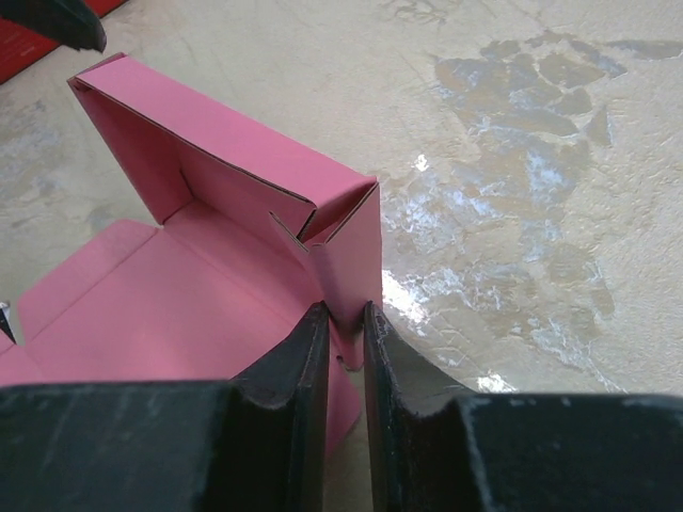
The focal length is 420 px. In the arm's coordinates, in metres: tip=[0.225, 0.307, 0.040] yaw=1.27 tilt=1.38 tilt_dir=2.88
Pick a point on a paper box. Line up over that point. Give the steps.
Paper box: at (124, 287)
Where the gripper would land: (346, 312)
Offset right in the picture ≈ -0.115 m
Offset up in the picture ≈ 0.030 m
Picture right, in the arm's axes = (cos(yaw), sin(yaw)) = (cos(1.27), sin(1.27)) = (0.296, 0.955)
Picture up, in the arm's axes = (-sin(yaw), cos(yaw)) = (-0.955, 0.296)
Move = offset right * picture right + offset up * picture up = -0.115 * (0.296, 0.955) + 0.030 * (-0.955, 0.296) = (-0.063, -0.101) m
New position = tip + move = (0.225, 0.307) + (-0.063, -0.101) = (0.162, 0.206) m
Length of the move = sqrt((-0.063)^2 + (-0.101)^2) = 0.119 m
Lined up before moving (within 0.02 m)? 0.119 >= 0.02, so no
